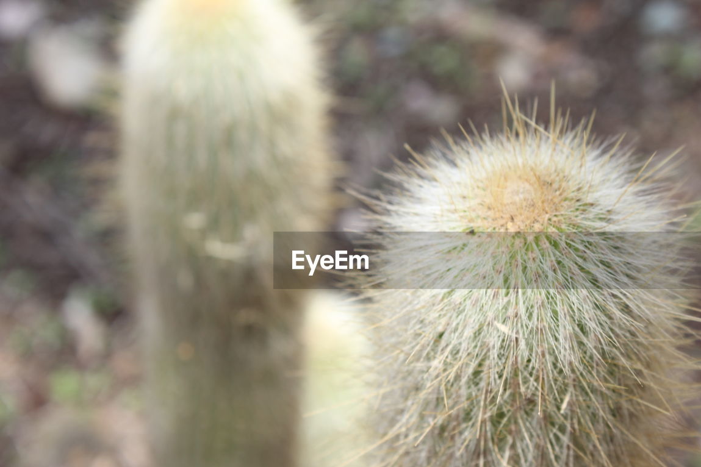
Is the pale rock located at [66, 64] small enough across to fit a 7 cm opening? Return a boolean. True
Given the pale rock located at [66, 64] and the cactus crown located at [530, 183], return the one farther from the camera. Between the pale rock located at [66, 64] and the cactus crown located at [530, 183], the object deeper in the scene is the pale rock.
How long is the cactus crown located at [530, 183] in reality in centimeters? The actual length of the cactus crown located at [530, 183] is close to 5.1 cm.
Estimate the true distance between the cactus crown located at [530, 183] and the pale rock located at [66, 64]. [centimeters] As the crow flies, the cactus crown located at [530, 183] to the pale rock located at [66, 64] is 33.6 cm.
